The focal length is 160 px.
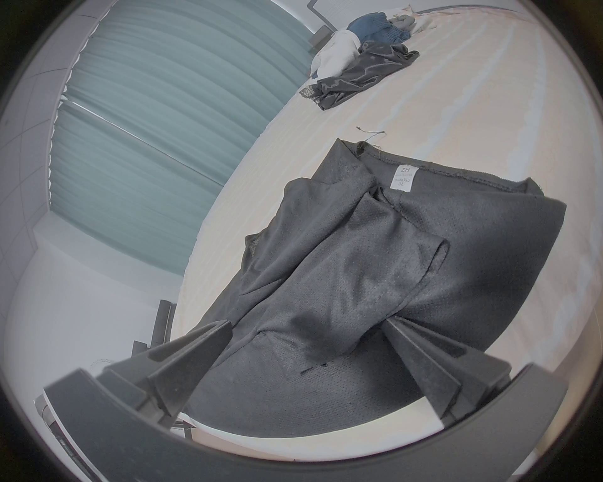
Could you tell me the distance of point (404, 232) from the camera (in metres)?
0.087

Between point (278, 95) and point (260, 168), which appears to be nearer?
point (260, 168)

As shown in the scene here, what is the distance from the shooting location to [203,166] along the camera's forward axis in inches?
53.32

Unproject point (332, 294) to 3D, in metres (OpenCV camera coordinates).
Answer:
(0.021, 0.035, 0.103)

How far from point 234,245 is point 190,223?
1777 millimetres

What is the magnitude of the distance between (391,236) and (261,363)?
5.82 inches

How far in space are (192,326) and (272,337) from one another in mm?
442

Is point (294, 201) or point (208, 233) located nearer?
point (294, 201)

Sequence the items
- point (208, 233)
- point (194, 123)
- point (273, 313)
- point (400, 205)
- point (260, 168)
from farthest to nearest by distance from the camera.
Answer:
point (194, 123) > point (208, 233) > point (260, 168) > point (273, 313) > point (400, 205)

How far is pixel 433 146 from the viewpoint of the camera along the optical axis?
0.102m

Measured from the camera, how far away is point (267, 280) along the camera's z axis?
0.166 metres

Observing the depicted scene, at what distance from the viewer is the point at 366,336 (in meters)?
0.083

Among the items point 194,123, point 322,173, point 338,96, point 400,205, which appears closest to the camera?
point 400,205

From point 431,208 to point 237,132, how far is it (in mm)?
1662

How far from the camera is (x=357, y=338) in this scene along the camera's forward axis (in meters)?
0.079

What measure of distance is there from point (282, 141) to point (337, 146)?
0.344 meters

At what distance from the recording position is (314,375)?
86 millimetres

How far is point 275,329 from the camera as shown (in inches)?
5.01

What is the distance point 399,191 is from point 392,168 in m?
0.038

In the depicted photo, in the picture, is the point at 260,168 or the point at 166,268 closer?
the point at 260,168

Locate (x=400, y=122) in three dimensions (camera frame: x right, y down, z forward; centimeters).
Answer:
(11.0, -13.3, 13.8)

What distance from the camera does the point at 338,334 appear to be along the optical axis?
8.8 cm

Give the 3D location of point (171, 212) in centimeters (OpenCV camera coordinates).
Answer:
(-146.6, -33.0, 152.5)
